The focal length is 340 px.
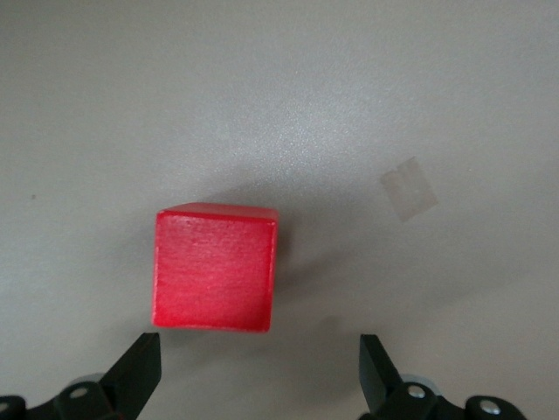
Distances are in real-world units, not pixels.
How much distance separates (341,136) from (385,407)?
0.423ft

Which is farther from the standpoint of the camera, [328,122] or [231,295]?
[328,122]

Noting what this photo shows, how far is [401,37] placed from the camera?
17.7 cm

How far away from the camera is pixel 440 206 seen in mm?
186

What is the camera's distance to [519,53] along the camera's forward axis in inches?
7.04

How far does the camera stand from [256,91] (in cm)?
17.8

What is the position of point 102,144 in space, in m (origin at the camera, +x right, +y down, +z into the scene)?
(-0.096, -0.037, 0.179)

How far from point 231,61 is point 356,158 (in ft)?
0.274

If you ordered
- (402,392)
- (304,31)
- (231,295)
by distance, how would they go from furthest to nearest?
(304,31) → (231,295) → (402,392)

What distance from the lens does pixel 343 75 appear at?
0.178 metres

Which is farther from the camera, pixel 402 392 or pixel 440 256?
pixel 440 256

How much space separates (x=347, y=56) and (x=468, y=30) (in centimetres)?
6.6

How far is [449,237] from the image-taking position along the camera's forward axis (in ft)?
0.615

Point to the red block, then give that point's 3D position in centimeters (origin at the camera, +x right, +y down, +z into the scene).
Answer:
(216, 267), at (-2.7, 2.2, 13.9)

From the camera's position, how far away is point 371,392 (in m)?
0.129

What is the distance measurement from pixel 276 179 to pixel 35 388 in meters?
0.180

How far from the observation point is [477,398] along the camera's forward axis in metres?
0.101

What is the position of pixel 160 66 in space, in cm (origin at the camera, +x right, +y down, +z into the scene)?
(-6.4, -7.7, 17.6)
